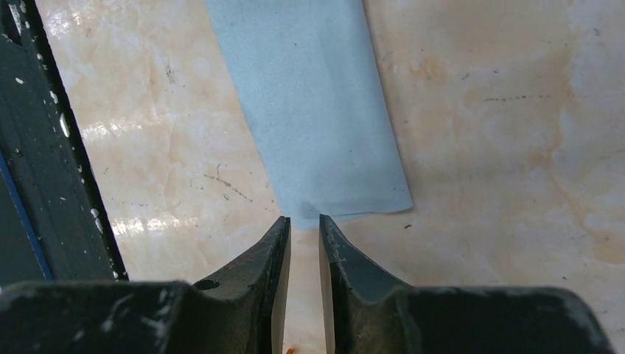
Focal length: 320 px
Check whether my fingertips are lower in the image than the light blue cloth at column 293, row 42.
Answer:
Yes.
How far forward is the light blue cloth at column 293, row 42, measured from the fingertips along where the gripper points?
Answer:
66 millimeters ahead.
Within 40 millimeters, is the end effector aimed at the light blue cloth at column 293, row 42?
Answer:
No
